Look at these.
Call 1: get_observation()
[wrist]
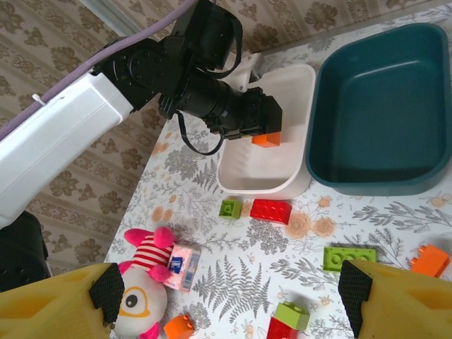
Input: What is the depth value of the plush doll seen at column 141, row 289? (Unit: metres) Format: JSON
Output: {"estimate_m": 0.478}
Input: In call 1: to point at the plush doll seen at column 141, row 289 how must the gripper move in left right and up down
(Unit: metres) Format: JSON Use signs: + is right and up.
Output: {"right_m": -0.150, "up_m": -0.321}
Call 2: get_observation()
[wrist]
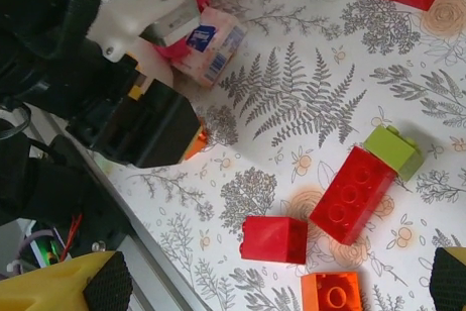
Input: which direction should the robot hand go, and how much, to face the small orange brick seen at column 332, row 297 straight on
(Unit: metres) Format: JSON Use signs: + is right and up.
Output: {"right_m": 0.037, "up_m": -0.147}
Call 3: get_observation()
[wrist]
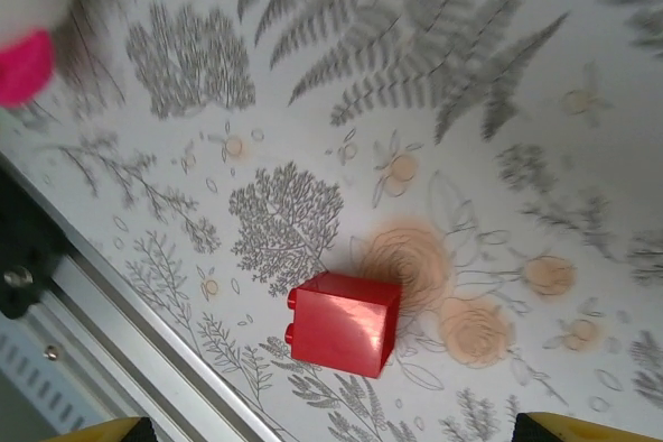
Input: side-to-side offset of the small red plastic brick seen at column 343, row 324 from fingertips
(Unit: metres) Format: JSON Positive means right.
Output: {"right_m": 0.005}
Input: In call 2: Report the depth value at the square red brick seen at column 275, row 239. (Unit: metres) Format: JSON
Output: {"estimate_m": 0.282}
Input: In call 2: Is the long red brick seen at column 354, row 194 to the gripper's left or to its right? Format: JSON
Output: {"estimate": "right"}
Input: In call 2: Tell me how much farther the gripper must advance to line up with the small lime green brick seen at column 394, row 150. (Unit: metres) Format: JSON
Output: {"estimate_m": 0.160}
